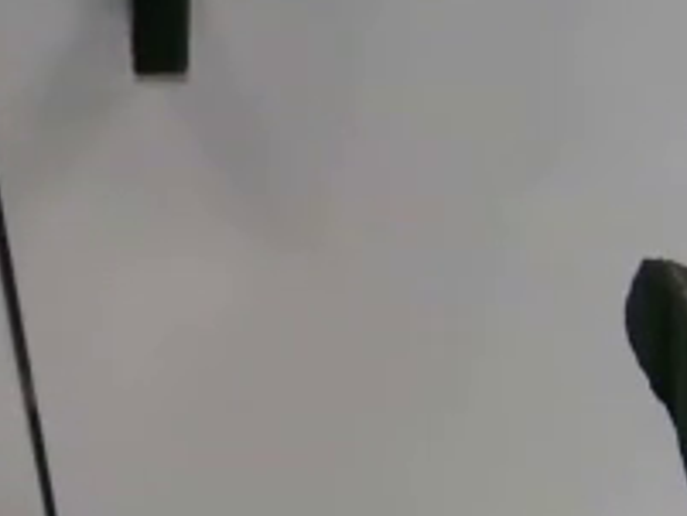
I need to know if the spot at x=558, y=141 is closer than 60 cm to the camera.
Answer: Yes.
